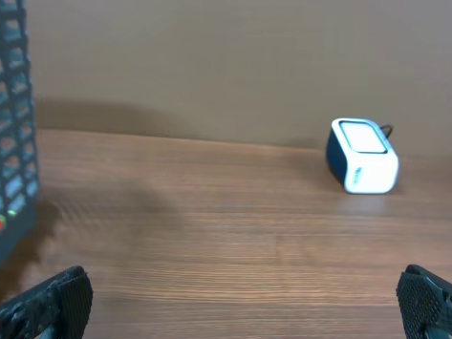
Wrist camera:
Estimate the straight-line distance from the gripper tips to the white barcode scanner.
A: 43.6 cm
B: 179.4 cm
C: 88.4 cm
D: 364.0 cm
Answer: A: 43.6 cm
